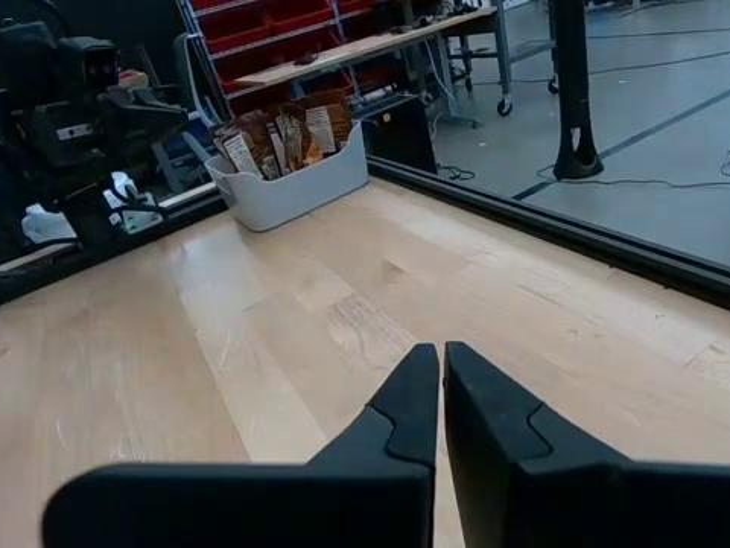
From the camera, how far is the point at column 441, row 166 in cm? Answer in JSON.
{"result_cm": 316}
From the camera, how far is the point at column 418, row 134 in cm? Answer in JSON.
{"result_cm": 274}
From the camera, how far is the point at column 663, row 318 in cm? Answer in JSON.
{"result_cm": 31}
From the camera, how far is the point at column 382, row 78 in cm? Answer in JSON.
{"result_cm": 471}
